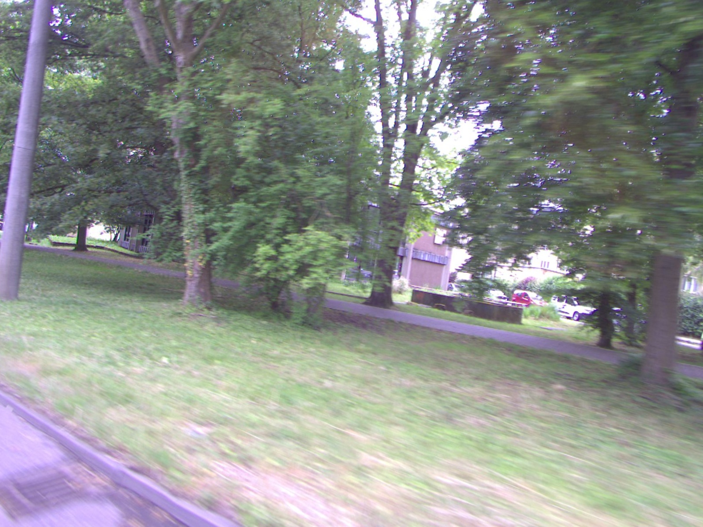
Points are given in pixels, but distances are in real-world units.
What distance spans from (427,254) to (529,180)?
104ft

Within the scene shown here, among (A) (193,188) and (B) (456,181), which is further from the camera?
(A) (193,188)

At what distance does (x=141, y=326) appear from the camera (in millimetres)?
7654

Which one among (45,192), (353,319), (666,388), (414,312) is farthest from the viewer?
(414,312)

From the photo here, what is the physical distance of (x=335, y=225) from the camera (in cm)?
918

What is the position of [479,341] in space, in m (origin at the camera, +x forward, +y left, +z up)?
(10.66, -3.22, -1.90)

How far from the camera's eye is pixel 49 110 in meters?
10.4

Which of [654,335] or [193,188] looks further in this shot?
[193,188]

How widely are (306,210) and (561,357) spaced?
6509 mm

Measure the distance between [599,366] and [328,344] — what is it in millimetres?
5865

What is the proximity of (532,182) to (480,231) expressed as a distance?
338cm

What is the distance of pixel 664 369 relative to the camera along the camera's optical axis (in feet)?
21.6

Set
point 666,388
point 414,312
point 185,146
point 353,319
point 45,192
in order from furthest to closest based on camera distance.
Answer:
1. point 414,312
2. point 45,192
3. point 353,319
4. point 185,146
5. point 666,388

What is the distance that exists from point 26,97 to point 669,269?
11267mm

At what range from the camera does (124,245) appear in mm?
42214

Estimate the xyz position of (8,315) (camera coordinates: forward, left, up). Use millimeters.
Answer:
(7071, 5314, -777)

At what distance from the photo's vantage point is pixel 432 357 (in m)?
8.45

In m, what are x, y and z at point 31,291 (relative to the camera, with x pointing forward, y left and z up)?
(10.45, 7.33, -0.64)

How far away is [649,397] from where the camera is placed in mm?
6381

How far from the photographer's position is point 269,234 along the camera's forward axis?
9233 mm

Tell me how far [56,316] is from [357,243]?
6050 mm

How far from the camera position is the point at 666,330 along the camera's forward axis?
6606 mm
